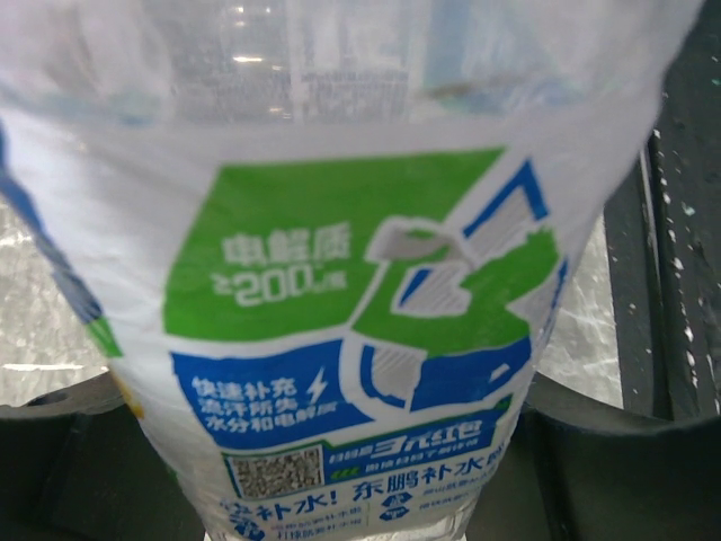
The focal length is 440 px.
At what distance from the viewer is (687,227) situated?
24.6 cm

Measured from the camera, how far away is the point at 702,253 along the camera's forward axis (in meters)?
0.241

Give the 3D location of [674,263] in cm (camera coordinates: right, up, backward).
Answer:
(17.6, 0.6, -24.4)

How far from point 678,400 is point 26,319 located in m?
0.413

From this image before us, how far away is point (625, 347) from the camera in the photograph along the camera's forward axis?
242 millimetres

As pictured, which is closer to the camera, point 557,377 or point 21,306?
point 557,377

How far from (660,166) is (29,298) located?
0.424 metres

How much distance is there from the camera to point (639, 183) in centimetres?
25.9

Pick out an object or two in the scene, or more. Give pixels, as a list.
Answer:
- water bottle (349, 293)

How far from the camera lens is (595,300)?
0.808ft

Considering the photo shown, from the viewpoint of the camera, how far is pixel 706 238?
0.795 ft

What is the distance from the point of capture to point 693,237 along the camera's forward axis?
0.244 meters

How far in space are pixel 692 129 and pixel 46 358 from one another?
436 mm

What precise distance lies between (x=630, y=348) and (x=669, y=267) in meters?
0.051

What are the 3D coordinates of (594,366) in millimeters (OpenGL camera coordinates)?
(128, -51, -239)

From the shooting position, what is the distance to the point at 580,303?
0.247 m

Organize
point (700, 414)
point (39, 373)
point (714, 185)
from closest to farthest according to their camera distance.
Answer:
point (700, 414), point (714, 185), point (39, 373)

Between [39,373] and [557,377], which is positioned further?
[39,373]
